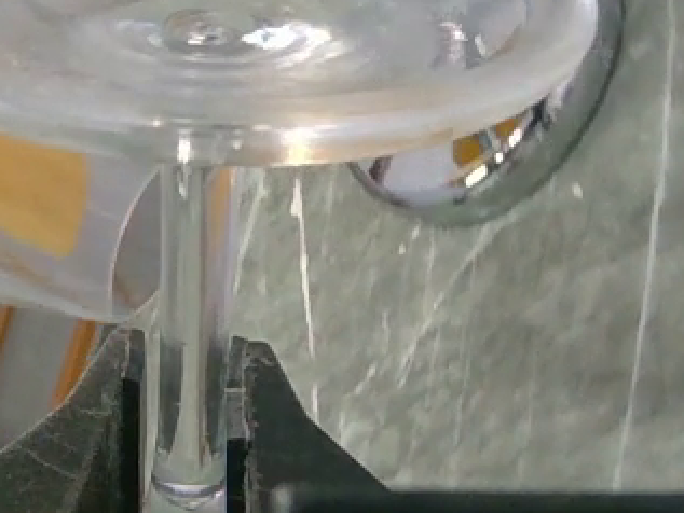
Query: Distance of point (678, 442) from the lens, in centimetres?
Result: 30.3
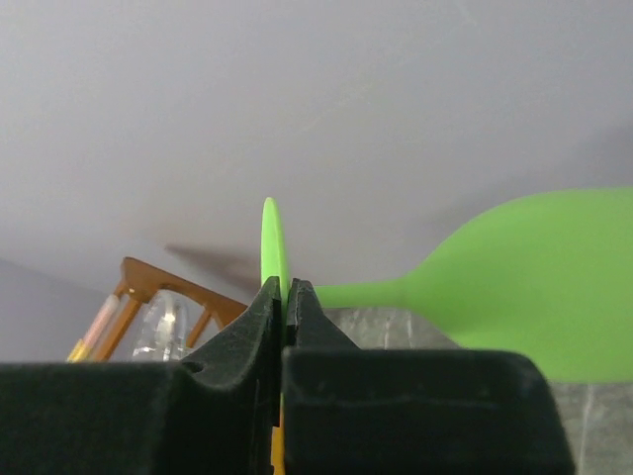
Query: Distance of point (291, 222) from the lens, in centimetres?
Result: 49.4
